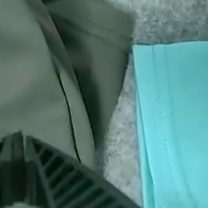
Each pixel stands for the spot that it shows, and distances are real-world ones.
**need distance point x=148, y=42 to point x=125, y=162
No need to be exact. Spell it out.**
Seven centimetres.

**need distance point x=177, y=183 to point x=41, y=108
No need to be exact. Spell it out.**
Nine centimetres.

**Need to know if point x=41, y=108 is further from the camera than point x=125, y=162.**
No.

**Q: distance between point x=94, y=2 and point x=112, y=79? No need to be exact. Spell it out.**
Four centimetres.

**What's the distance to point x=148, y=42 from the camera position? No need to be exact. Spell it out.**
Twenty-six centimetres.

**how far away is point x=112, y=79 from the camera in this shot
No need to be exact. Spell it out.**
Twenty-five centimetres.

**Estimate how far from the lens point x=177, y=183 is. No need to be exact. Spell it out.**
Twenty-six centimetres.

